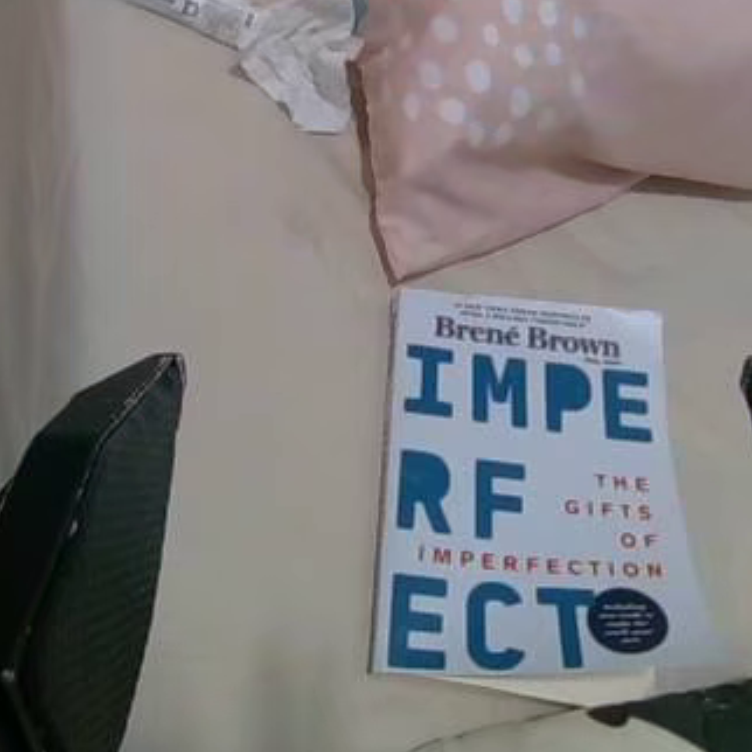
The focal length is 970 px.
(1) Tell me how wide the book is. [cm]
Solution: 14.8
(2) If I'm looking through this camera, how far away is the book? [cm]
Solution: 48.0
